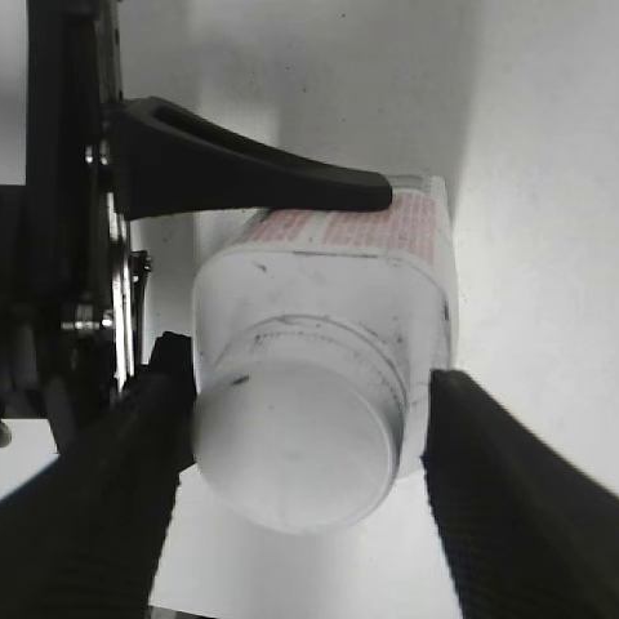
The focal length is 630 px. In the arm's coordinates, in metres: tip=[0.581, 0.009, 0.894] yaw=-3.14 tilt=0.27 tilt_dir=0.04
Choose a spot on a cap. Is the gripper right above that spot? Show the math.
Cap: pixel (293, 445)
Going straight down, the gripper lands at: (302, 418)
Offset right in the picture ≈ 0.001 m
Offset up in the picture ≈ 0.002 m
Picture right, in the arm's axes = (cos(yaw), sin(yaw)) = (cos(-3.14), sin(-3.14)) = (-1.000, -0.002)
Picture up, in the arm's axes = (-sin(yaw), cos(yaw)) = (0.002, -1.000)
Move = offset right × picture right + offset up × picture up = 0.001 × (-1.000, -0.002) + 0.002 × (0.002, -1.000) = (-0.001, -0.002) m
Goal = tip + move = (0.581, 0.009) + (-0.001, -0.002) = (0.580, 0.007) m
Distance to move = √((-0.001)² + (-0.002)²) = 0.002 m
Lined up (within 0.02 m)? 0.002 < 0.02, so yes
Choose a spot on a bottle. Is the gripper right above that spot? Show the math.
Bottle: pixel (324, 315)
Going straight down, the gripper lands at: (302, 418)
Offset right in the picture ≈ 0.002 m
Offset up in the picture ≈ 0.017 m
Picture right, in the arm's axes = (cos(yaw), sin(yaw)) = (cos(-3.14), sin(-3.14)) = (-1.000, -0.002)
Picture up, in the arm's axes = (-sin(yaw), cos(yaw)) = (0.002, -1.000)
Move = offset right × picture right + offset up × picture up = 0.002 × (-1.000, -0.002) + 0.017 × (0.002, -1.000) = (-0.002, -0.017) m
Goal = tip + move = (0.581, 0.009) + (-0.002, -0.017) = (0.579, -0.008) m
Distance to move = √((-0.002)² + (-0.017)²) = 0.017 m
Lined up (within 0.02 m)? 0.017 < 0.02, so yes
